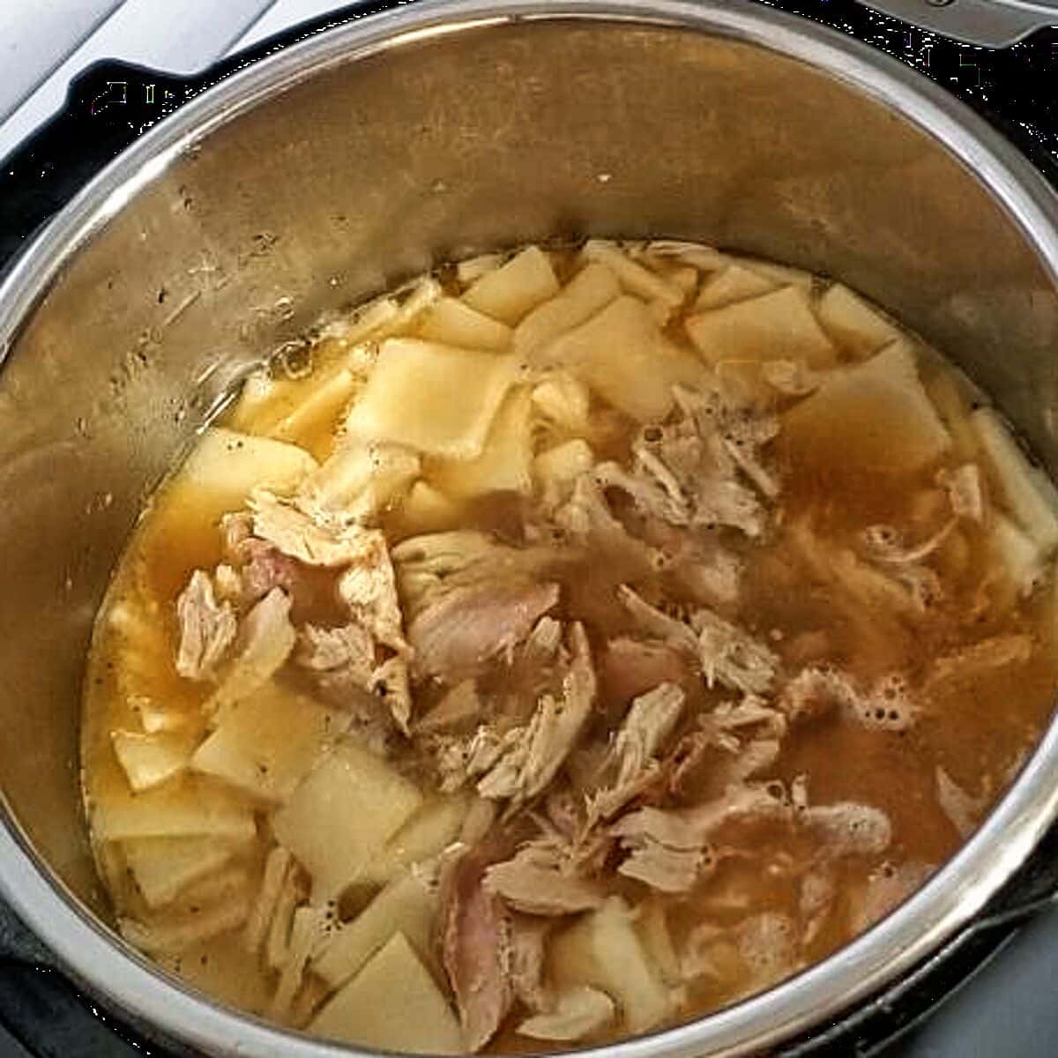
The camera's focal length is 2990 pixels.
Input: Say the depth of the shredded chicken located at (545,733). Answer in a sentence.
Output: As far as I can tell, the shredded chicken located at (545,733) is 678 mm from the camera.
